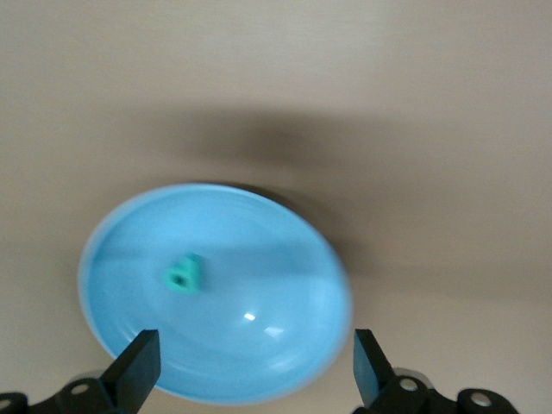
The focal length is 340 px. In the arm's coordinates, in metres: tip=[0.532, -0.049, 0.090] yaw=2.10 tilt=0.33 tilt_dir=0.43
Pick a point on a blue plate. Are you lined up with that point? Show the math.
Blue plate: at (259, 233)
Where the gripper would land: (268, 244)
Gap right in the picture ≈ -0.007 m
Gap up in the picture ≈ 0.010 m
Picture right, in the arm's axes = (cos(yaw), sin(yaw)) = (cos(2.10), sin(2.10)) = (-0.505, 0.863)
Picture up, in the arm's axes = (-sin(yaw), cos(yaw)) = (-0.863, -0.505)
Move = gap right × picture right + gap up × picture up = -0.007 × (-0.505, 0.863) + 0.010 × (-0.863, -0.505) = (-0.005, -0.011) m
Target = tip + move = (0.532, -0.049) + (-0.005, -0.011) = (0.527, -0.060) m
Distance to move = √((-0.005)² + (-0.011)²) = 0.012 m
Lined up (within 0.02 m)? 0.012 < 0.02, so yes
